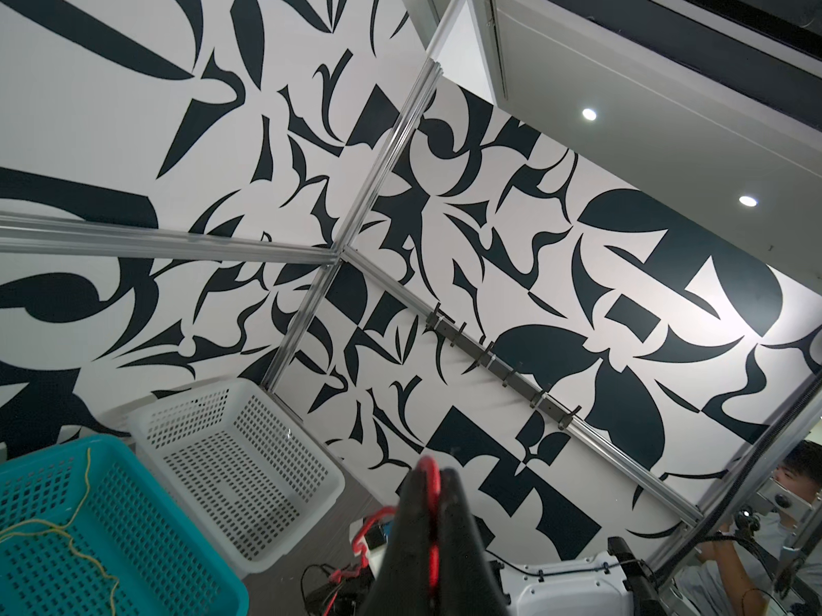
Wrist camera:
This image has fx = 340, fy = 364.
(1) Is the white basket at column 233, row 458 more than 0.6 m wide, edge to edge? (Y/N)
Solution: N
(2) As seen in the photo, which lies farther from the camera: the blue basket at column 130, row 527 or the white basket at column 233, row 458?
Solution: The white basket
